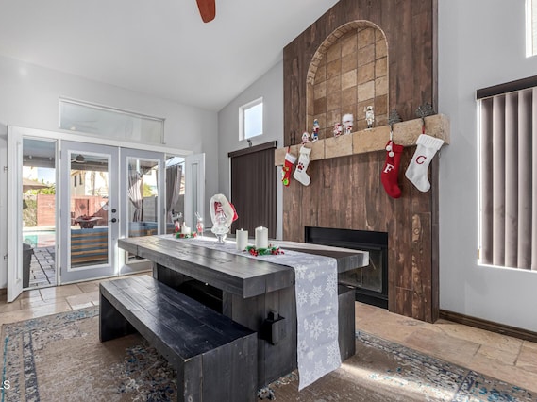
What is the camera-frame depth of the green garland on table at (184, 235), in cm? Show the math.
Edge pixels: (173, 235), (197, 235)
True size across the view ≈ 22.1 cm
Size in pixels = 197 − 173 = 24 px
Focal length ≈ 300 px
Distance from the camera = focal length × true size / size in pixels = 300 × 22.1 / 24 = 276.2 cm
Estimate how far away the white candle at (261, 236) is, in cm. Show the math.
Edge pixels: (260, 226), (261, 249)
True size across the view ≈ 15.1 cm
Size in pixels = √((261 − 260)² + (249 − 226)²) = 23 px
Distance from the camera = focal length × true size / size in pixels = 300 × 15.1 / 23 = 197.0 cm
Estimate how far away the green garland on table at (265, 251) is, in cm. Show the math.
Edge pixels: (246, 251), (282, 249)
True size across the view ≈ 22.7 cm
Size in pixels = √((282 − 246)² + (251 − 249)²) = 36 px
Distance from the camera = focal length × true size / size in pixels = 300 × 22.7 / 36 = 189.2 cm
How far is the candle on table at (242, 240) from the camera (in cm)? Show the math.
Edge pixels: (241, 229), (241, 251)
True size across the view ≈ 15.5 cm
Size in pixels = 251 − 229 = 22 px
Distance from the camera = focal length × true size / size in pixels = 300 × 15.5 / 22 = 211.4 cm
